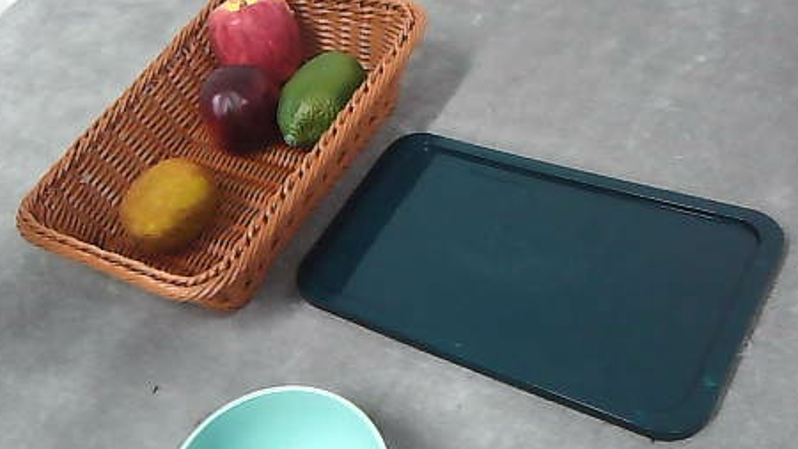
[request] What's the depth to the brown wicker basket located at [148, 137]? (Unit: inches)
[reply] 24.4 inches
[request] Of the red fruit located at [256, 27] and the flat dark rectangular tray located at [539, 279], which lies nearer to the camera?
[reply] The flat dark rectangular tray
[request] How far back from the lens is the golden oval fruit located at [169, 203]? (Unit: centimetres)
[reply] 53.6 centimetres
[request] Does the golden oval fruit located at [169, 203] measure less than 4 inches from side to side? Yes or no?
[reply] Yes
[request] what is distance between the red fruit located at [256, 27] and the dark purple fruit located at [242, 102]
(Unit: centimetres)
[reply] 7.0 centimetres
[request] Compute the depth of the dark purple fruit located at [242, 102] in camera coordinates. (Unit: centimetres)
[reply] 56.9 centimetres
